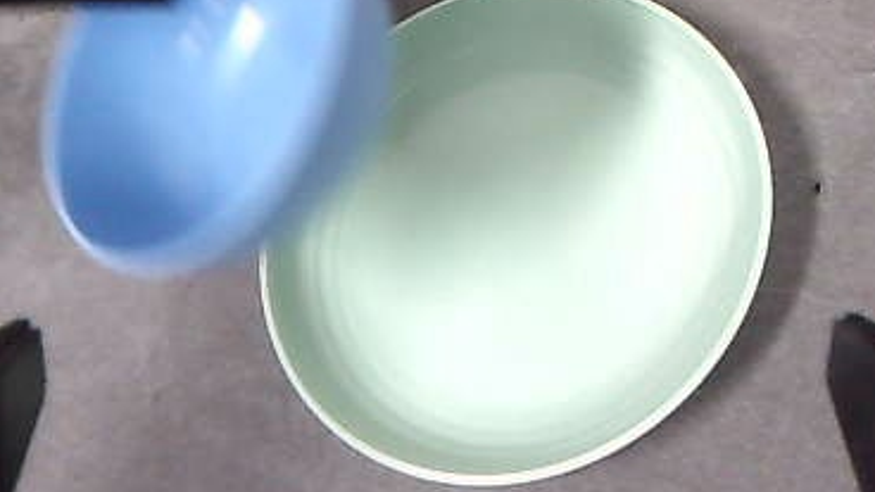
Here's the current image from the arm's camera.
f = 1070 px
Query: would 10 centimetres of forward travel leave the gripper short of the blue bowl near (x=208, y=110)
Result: yep
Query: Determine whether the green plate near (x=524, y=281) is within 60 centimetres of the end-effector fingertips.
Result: yep
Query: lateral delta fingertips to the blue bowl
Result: left: 9.1 centimetres
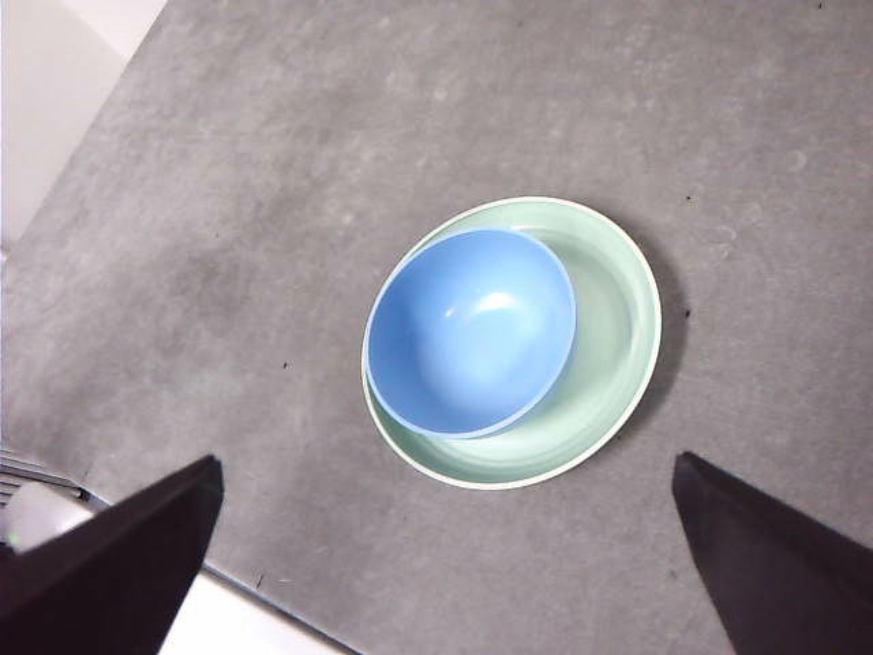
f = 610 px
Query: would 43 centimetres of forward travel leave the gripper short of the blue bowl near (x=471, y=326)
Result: nope
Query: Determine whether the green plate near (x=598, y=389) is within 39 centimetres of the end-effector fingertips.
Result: yep
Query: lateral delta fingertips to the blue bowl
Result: right: 1.6 centimetres
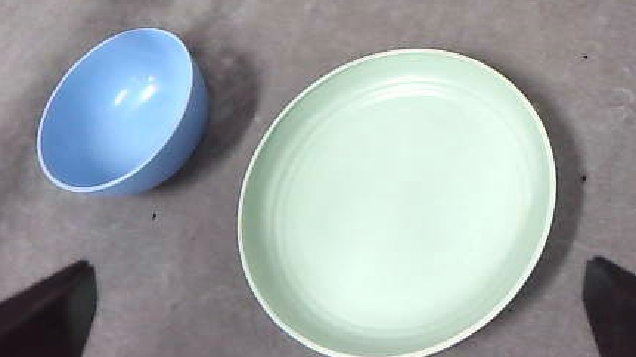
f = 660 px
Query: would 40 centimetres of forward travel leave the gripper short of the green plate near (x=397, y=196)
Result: nope
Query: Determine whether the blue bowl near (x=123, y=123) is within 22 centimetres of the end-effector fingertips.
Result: nope
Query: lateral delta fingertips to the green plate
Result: right: 3.6 centimetres
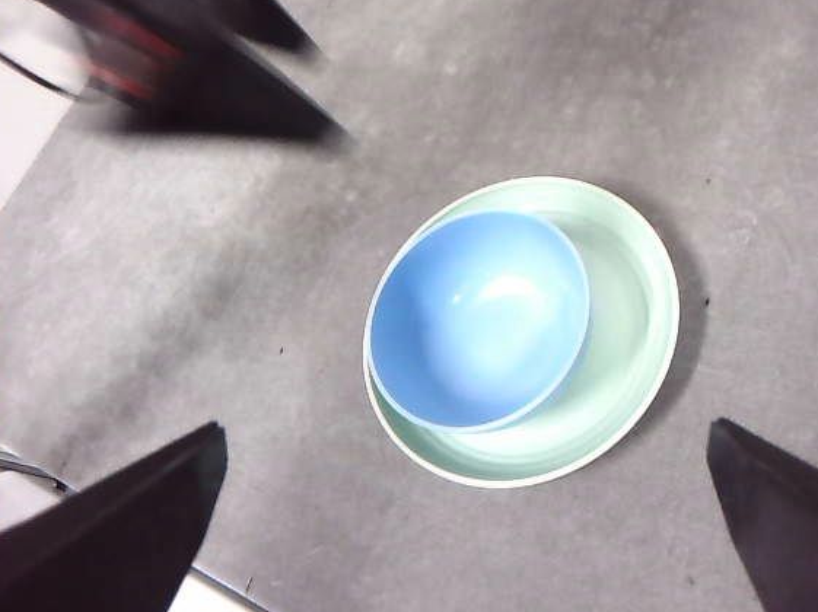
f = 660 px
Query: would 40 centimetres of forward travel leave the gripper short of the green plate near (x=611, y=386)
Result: nope
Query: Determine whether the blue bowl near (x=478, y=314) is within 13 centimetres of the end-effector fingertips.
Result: nope
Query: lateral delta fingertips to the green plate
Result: right: 8.1 centimetres
